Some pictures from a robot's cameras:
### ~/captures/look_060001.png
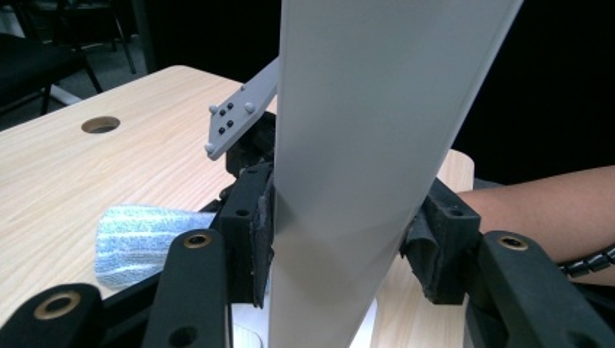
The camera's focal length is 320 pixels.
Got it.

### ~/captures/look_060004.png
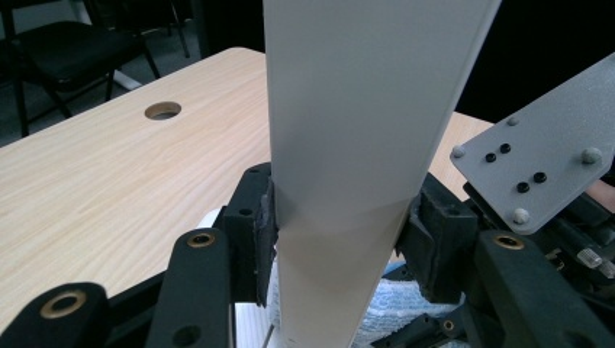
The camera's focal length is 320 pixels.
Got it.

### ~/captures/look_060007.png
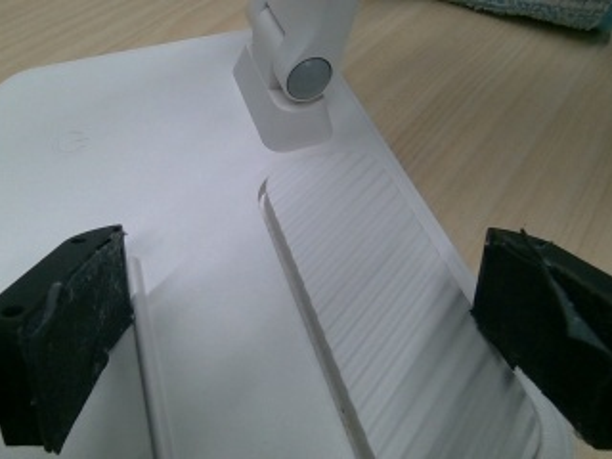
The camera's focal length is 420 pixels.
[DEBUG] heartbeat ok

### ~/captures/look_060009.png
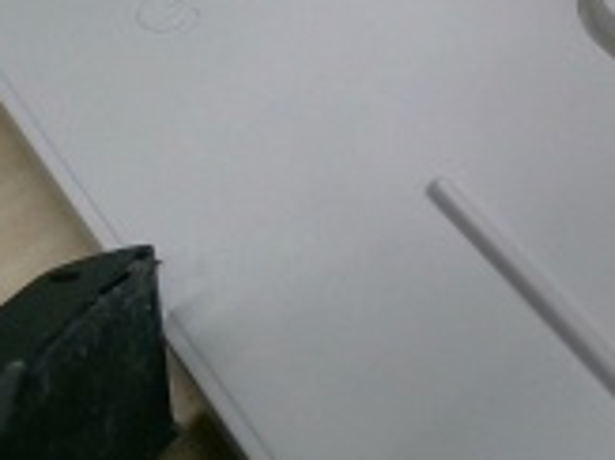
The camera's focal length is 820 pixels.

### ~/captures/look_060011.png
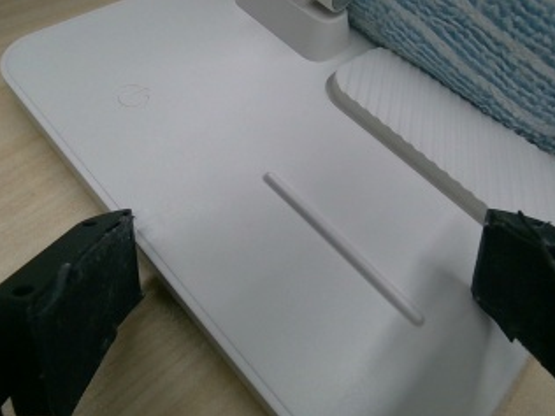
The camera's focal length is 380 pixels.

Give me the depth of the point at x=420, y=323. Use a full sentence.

The point at x=420, y=323 sits 3.7 inches from the camera.

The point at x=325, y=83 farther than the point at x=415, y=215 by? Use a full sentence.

The depth of the point at x=325, y=83 exceeds that of the point at x=415, y=215 by 0.9 inches.

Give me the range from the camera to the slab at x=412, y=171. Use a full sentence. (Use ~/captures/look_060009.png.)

Along the camera's viewing axis, the slab at x=412, y=171 is 4.3 inches out.

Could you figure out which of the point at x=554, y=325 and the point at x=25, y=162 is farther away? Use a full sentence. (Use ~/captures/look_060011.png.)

Of the two, the point at x=554, y=325 and the point at x=25, y=162, the farther is the point at x=25, y=162.

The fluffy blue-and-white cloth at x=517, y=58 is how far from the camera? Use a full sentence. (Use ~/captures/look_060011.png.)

The distance between the lens and the fluffy blue-and-white cloth at x=517, y=58 is 4.7 inches.

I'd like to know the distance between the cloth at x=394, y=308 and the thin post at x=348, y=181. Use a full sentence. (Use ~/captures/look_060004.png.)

In the real scene, the cloth at x=394, y=308 and the thin post at x=348, y=181 are separated by 5.2 inches, point to point.

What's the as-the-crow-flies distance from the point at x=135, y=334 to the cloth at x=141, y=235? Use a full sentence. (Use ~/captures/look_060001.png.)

The point at x=135, y=334 and the cloth at x=141, y=235 are 7.9 inches apart.

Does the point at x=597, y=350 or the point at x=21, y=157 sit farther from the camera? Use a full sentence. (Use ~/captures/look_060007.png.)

When the point at x=597, y=350 and the point at x=21, y=157 are compared by camera distance, the farther is the point at x=21, y=157.

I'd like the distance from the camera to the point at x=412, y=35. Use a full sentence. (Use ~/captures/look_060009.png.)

The estimated depth of the point at x=412, y=35 from the camera is 5.0 inches.

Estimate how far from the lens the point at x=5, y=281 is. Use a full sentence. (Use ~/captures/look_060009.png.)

Relative to the camera, the point at x=5, y=281 sits at a depth of 4.7 inches.

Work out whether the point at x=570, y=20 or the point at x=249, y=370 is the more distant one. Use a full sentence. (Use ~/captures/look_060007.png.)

Of the point at x=570, y=20 and the point at x=249, y=370, the camera is farther from the point at x=570, y=20.

